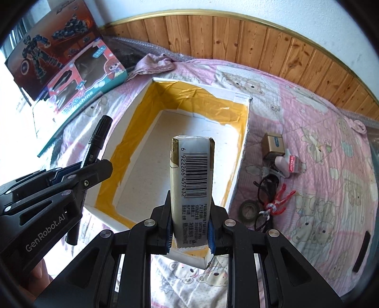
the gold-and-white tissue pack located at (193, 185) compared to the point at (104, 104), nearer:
gold-and-white tissue pack located at (193, 185)
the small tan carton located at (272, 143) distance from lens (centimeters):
28
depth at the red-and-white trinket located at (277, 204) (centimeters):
23
